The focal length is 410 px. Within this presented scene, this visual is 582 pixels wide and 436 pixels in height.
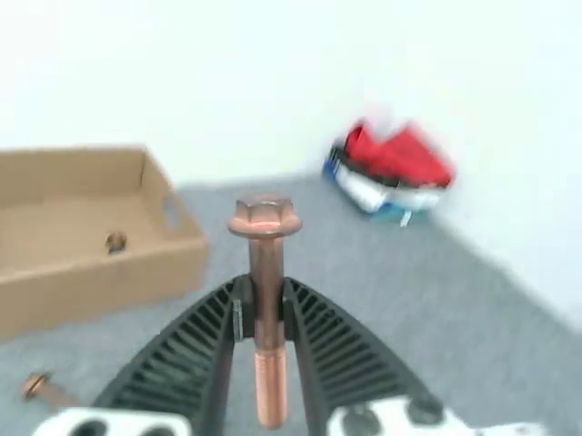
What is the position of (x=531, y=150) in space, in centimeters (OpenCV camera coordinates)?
(35.7, -10.0, 60.9)

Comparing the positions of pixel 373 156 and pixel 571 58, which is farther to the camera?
pixel 373 156

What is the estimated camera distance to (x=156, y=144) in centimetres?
53.9

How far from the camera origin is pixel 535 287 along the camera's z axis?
0.635 metres

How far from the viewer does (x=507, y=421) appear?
1.370ft

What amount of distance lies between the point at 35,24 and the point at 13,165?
144 millimetres

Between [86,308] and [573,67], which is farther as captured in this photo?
[573,67]

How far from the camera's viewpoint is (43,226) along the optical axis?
44.6 cm

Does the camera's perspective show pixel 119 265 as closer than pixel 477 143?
Yes

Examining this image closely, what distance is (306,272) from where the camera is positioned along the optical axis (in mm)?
518

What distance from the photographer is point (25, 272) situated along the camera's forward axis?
1.015 ft

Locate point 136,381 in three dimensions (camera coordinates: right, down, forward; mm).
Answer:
(-30, 33, 82)

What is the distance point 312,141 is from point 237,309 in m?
0.611

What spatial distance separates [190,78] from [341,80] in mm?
256

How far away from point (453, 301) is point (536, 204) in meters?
0.204

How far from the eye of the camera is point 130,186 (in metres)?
0.526

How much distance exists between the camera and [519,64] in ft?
1.974
